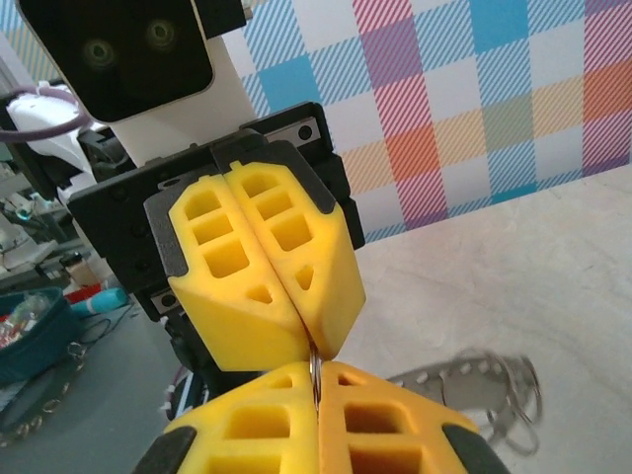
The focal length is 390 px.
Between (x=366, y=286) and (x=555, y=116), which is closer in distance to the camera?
(x=366, y=286)

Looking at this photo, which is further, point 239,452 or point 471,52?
point 471,52

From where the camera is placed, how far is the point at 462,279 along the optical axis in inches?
21.88

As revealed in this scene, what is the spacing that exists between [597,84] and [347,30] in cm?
44.6

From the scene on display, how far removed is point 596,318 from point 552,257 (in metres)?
0.12

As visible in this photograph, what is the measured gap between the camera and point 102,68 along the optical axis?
113 millimetres

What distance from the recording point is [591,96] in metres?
0.67

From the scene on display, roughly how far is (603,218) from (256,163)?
2.083 ft

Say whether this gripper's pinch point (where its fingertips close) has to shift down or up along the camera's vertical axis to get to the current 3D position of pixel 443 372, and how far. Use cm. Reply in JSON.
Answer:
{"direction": "down", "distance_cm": 11.7}

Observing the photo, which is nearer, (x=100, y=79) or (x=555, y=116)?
(x=100, y=79)

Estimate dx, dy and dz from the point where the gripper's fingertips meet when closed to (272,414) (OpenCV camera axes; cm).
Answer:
(-0.9, -0.3, -2.1)

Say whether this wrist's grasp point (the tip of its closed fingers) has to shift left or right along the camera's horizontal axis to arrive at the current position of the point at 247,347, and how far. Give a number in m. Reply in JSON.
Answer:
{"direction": "left", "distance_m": 0.018}

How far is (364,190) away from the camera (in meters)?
0.74

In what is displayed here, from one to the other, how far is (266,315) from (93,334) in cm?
79.6

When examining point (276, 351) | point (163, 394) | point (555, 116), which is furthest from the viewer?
point (555, 116)

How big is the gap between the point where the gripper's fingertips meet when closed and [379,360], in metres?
0.41

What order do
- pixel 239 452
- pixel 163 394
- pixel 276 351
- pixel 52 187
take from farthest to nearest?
1. pixel 163 394
2. pixel 52 187
3. pixel 276 351
4. pixel 239 452

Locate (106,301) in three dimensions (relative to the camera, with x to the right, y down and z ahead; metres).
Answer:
(-0.424, 0.131, 0.797)

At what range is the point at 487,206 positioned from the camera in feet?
2.50

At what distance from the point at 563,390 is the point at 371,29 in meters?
0.55

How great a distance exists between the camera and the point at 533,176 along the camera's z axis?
73.9 cm

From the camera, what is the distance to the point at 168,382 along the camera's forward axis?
22.35 inches

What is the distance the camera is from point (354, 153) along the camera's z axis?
701mm

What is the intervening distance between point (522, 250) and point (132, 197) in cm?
57.3

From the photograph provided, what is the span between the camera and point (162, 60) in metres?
0.12

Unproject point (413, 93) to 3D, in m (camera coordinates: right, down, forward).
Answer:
(0.173, -0.246, 0.656)

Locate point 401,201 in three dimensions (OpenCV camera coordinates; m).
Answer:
(0.174, -0.070, 0.751)
